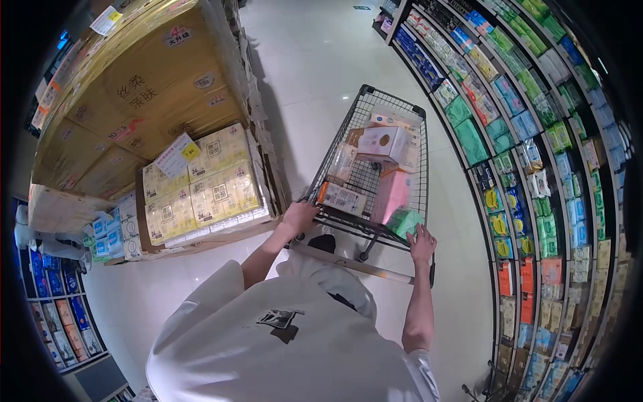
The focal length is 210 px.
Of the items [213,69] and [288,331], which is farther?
[213,69]

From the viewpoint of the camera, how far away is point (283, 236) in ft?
1.622

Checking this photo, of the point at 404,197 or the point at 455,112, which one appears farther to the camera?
the point at 455,112

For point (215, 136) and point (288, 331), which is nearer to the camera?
point (288, 331)

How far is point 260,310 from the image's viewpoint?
259 millimetres

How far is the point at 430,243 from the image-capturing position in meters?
0.635

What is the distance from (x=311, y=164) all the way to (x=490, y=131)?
5.171 ft

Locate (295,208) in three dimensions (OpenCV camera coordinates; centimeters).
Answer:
(-8.6, 0.9, 57.6)

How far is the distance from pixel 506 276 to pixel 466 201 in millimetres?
908

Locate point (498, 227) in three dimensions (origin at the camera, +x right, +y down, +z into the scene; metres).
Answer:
(1.607, 0.211, 1.419)

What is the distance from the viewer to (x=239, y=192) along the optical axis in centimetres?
56.5

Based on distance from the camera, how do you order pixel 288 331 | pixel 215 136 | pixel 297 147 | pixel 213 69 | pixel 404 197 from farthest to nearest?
pixel 297 147 → pixel 404 197 → pixel 215 136 → pixel 213 69 → pixel 288 331

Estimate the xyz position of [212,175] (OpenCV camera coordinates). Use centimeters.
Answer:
(-35.4, -9.2, 56.5)

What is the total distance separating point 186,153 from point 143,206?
25.8 centimetres

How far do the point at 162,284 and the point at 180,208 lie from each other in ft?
4.901

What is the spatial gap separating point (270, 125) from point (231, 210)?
4.611ft

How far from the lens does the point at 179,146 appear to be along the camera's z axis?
0.495 meters

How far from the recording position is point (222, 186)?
562mm

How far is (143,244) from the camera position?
503 mm

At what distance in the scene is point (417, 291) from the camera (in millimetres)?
493

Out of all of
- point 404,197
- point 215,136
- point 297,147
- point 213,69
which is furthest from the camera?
point 297,147

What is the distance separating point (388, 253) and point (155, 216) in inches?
61.35

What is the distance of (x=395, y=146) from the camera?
0.816 m
